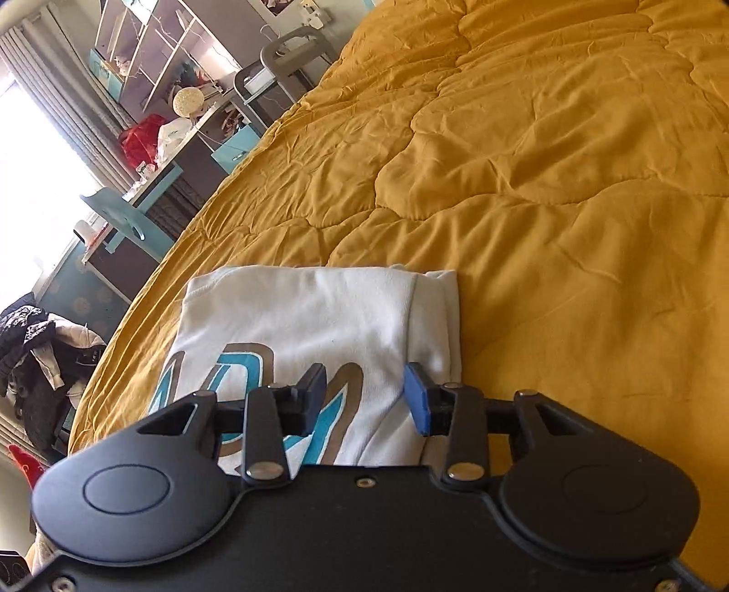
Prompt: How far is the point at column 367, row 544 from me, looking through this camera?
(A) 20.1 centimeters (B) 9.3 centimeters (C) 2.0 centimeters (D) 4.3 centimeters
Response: (D)

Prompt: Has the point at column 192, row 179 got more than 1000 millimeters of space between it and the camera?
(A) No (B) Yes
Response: (B)

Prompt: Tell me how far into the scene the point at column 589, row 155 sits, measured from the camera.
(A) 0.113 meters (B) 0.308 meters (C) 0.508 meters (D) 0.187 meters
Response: (D)

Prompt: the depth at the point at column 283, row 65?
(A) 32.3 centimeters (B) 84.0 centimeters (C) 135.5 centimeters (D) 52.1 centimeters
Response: (B)

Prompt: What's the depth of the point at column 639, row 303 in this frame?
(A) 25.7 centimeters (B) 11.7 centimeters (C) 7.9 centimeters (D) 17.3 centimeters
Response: (B)

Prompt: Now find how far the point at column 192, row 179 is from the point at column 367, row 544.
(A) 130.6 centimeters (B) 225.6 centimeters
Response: (B)

